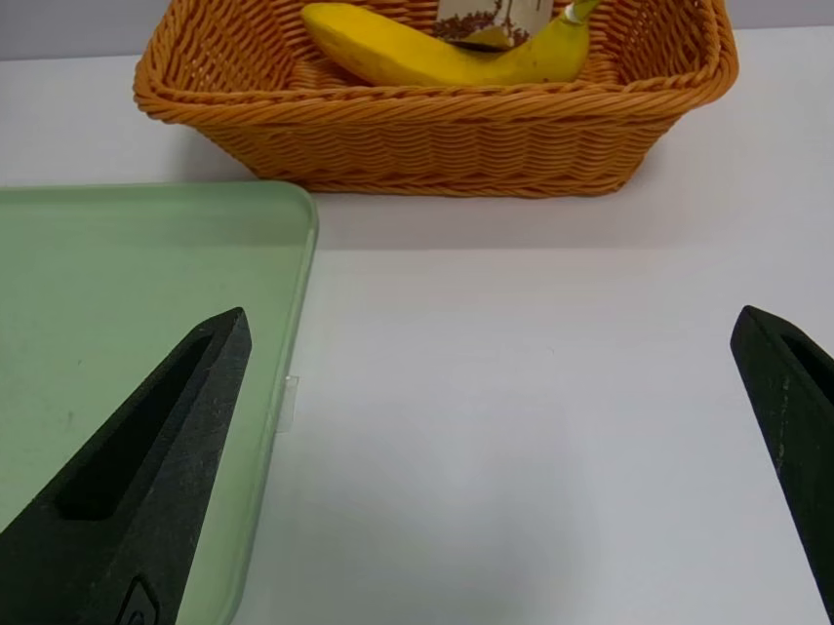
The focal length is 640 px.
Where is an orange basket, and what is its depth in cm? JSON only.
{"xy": [236, 76], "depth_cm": 39.2}
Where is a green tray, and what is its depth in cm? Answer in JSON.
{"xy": [84, 271], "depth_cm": 36.1}
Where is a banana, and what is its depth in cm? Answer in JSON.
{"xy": [392, 55], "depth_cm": 38.4}
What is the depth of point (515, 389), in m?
0.300
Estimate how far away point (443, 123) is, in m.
0.302
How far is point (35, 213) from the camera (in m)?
0.392
